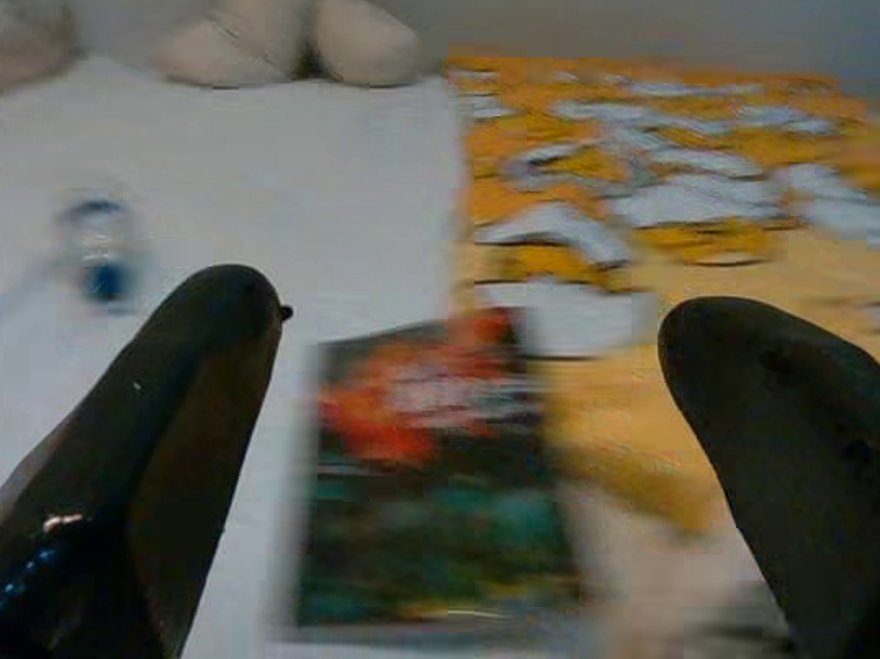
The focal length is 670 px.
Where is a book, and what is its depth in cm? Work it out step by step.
Location: (439, 527)
Edges: (313, 475), (553, 475)
Size in the image = 553 - 313 = 240 px
True size ~ 12.5 cm
Depth = focal length * true size / size in the image = 670 * 12.5 / 240 = 34.9 cm
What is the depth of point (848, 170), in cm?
82.0
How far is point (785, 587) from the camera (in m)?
0.08
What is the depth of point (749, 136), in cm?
93.6
